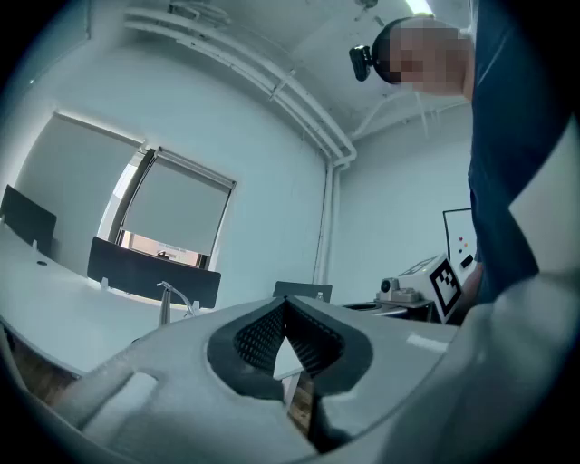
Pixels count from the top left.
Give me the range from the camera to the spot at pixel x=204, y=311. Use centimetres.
69.5 centimetres
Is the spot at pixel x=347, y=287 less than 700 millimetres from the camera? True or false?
False
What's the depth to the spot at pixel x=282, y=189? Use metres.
1.379 metres
